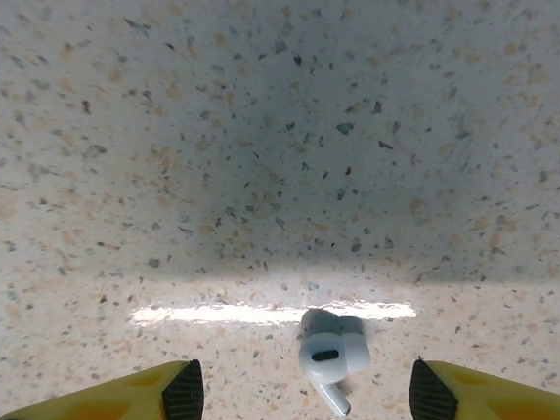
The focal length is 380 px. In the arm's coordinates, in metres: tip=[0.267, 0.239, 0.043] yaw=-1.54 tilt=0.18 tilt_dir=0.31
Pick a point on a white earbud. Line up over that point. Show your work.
White earbud: pixel (328, 357)
Going straight down, the gripper lands at: (310, 318)
Error right in the picture ≈ 0.006 m
Error up in the picture ≈ -0.008 m
Picture right, in the arm's axes = (cos(yaw), sin(yaw)) = (cos(-1.54), sin(-1.54)) = (0.031, -1.000)
Picture up, in the arm's axes = (-sin(yaw), cos(yaw)) = (1.000, 0.031)
Move = error right × picture right + error up × picture up = 0.006 × (0.031, -1.000) + (-0.008) × (1.000, 0.031) = (-0.008, -0.006) m
Goal = tip + move = (0.267, 0.239) + (-0.008, -0.006) = (0.259, 0.233) m
Length of the move = √((-0.008)² + (-0.006)²) = 0.010 m
Lined up to begin with (within 0.02 m)? 0.010 < 0.02, so yes
